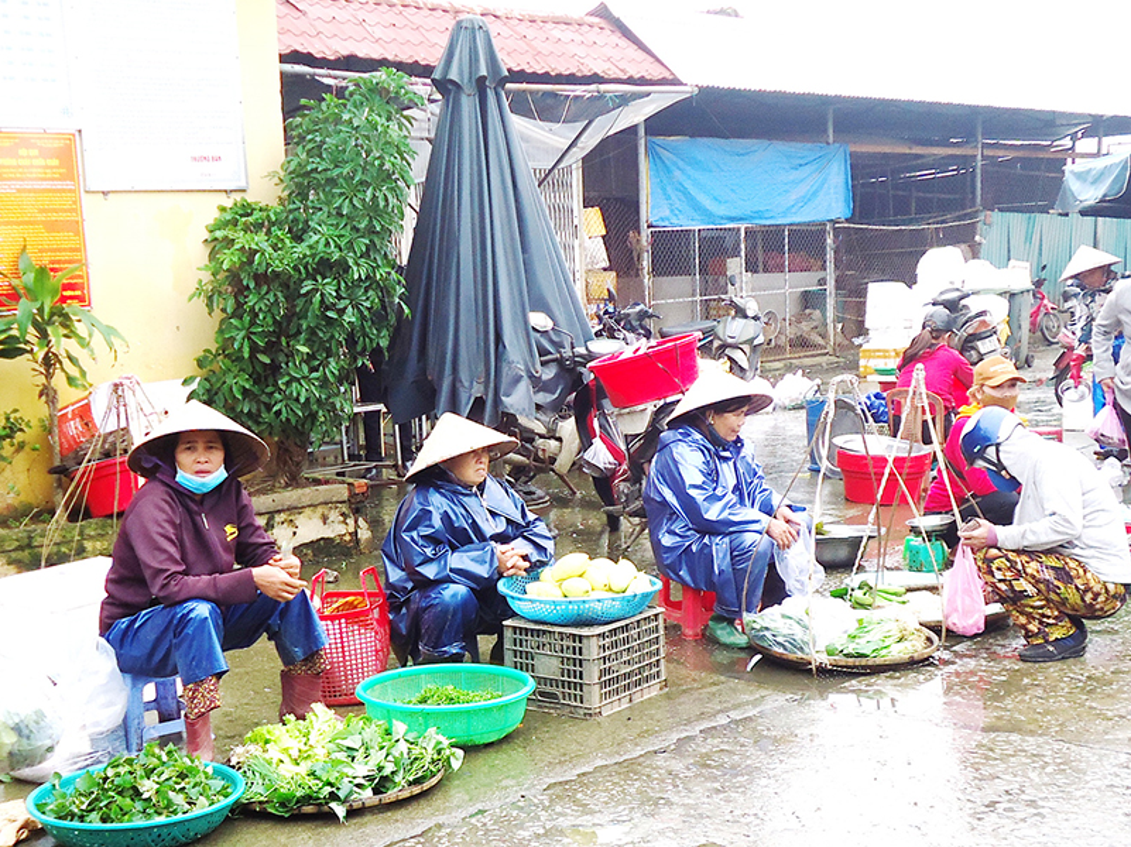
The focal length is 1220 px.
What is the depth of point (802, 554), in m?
5.52
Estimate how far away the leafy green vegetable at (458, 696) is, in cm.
435.9
